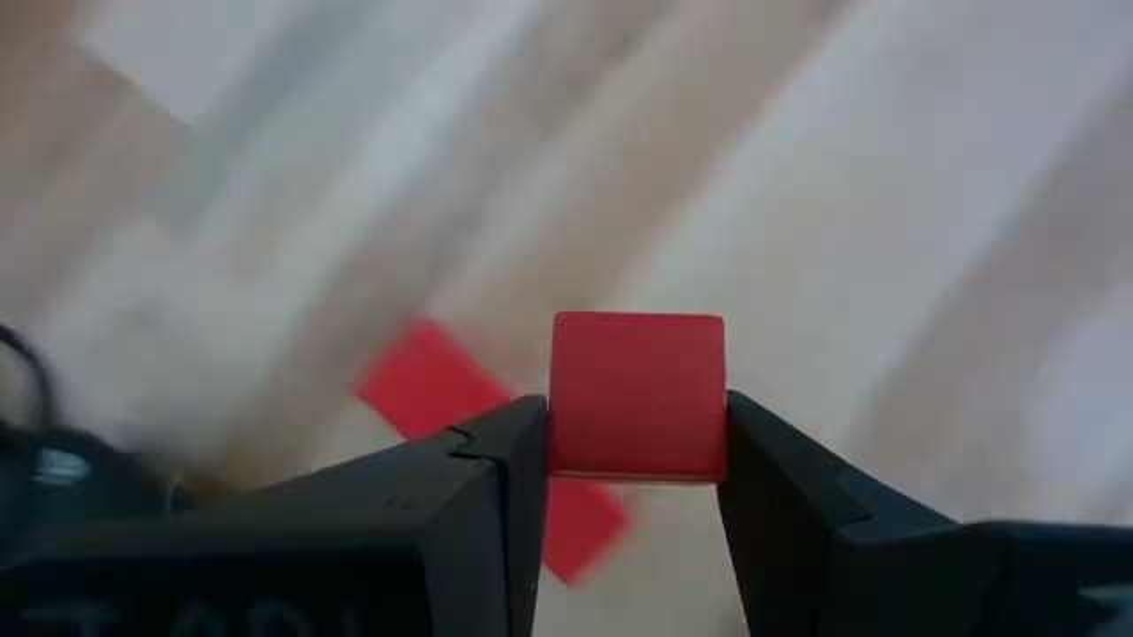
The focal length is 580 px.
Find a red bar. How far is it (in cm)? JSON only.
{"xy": [425, 393], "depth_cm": 17.8}
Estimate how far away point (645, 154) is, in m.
0.184
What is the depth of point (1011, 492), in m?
0.203
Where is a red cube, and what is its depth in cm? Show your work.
Position in the image: (639, 393)
Edges: (549, 398), (726, 398)
Size in the image = 726 - 549 = 177 px
Real size ≈ 3.0 cm
Distance = focal length * real size / size in the image = 580 * 3.0 / 177 = 9.8 cm
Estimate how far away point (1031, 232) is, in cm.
19.7
